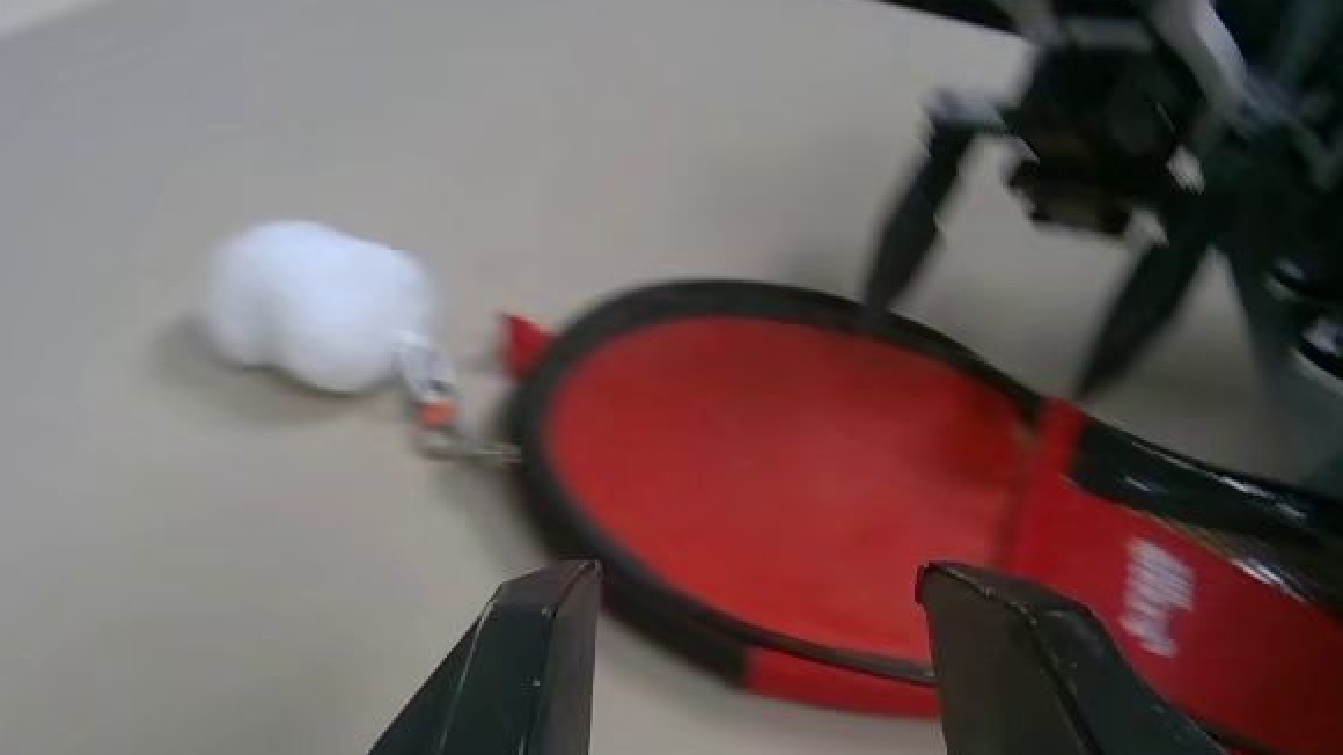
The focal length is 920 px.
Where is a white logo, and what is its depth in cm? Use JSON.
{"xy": [1158, 580], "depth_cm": 27.6}
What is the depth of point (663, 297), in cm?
32.9
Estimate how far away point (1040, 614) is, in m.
0.079
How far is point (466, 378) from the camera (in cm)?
29.8
